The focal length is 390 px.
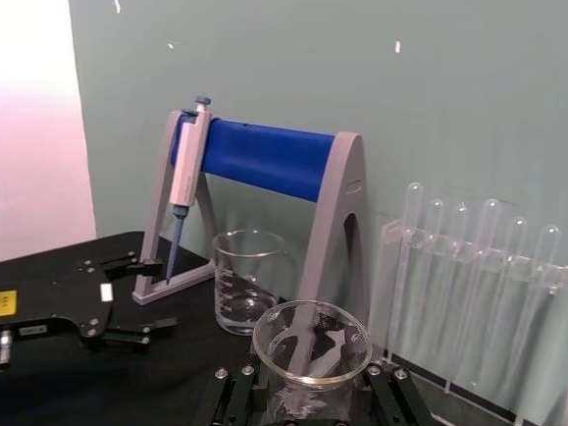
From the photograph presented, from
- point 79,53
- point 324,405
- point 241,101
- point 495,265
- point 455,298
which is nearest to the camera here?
point 324,405

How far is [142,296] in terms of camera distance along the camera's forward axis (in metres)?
0.553

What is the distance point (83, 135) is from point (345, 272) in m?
0.805

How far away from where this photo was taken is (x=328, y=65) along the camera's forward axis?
0.465 m

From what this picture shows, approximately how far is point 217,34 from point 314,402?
573 millimetres

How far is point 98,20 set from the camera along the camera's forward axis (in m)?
0.818

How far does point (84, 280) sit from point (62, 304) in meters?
0.030

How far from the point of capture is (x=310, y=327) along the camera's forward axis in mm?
163

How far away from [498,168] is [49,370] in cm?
51.2

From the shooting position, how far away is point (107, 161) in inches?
36.61

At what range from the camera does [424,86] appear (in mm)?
393

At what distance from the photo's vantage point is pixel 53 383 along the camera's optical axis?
404mm

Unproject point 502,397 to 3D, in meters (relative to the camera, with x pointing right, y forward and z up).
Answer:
(0.232, 0.400, -0.195)

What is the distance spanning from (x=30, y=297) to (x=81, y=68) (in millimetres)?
775

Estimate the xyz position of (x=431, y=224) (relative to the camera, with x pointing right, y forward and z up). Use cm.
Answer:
(14.0, 36.4, -1.1)

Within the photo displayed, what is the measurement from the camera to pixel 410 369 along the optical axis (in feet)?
1.485

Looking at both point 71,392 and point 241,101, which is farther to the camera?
point 241,101

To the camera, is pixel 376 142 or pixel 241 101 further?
pixel 241 101

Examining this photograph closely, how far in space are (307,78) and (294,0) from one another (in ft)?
0.310

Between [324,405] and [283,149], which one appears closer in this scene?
[324,405]

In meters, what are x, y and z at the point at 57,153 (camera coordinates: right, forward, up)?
(-0.557, 0.954, 0.146)

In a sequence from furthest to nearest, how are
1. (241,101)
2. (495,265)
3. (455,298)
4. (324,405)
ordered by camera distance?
1. (241,101)
2. (455,298)
3. (495,265)
4. (324,405)

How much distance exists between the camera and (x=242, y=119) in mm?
584
